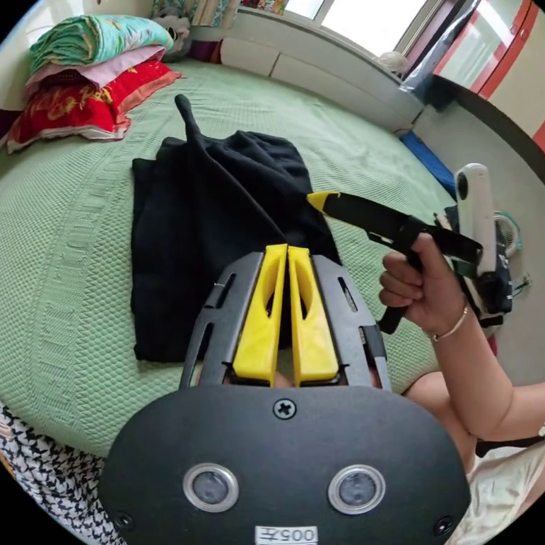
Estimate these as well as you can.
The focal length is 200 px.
Question: Report the depth value at the spot at pixel (398, 145).
Answer: 90.0 cm.

Question: Guess how far the spot at pixel (213, 113) is from the lens.
Answer: 38.7 cm.

Question: the depth at the spot at pixel (391, 102)?
Answer: 92.9 cm.

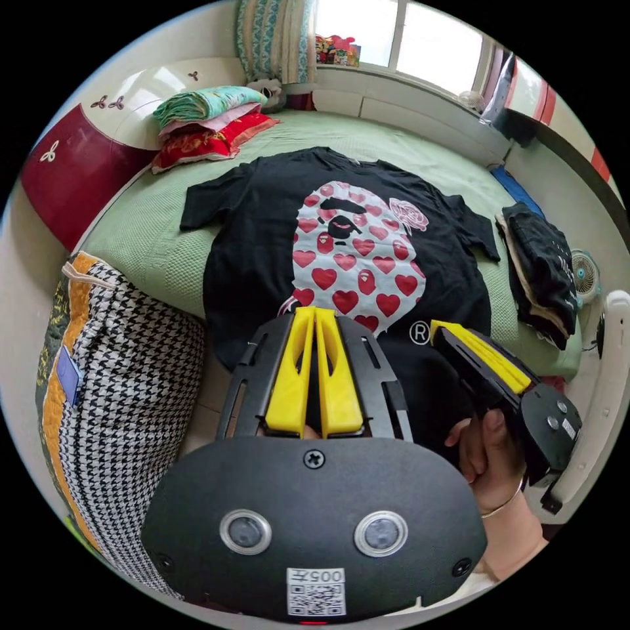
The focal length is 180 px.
Question: Report the depth value at the spot at pixel (226, 308).
Answer: 26.0 cm.

Question: Guess how far the spot at pixel (230, 174) is from the lens.
Answer: 32.0 cm.

Question: the depth at the spot at pixel (453, 245)?
Answer: 29.6 cm.

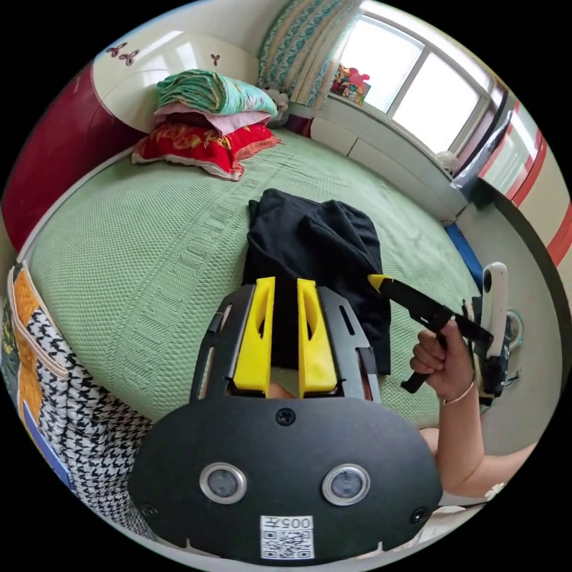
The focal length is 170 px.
Question: Report the depth value at the spot at pixel (383, 224).
Answer: 45.3 cm.

Question: Guess how far the spot at pixel (388, 317) is from the lens.
Answer: 24.7 cm.

Question: the depth at the spot at pixel (164, 290)?
Answer: 17.4 cm.

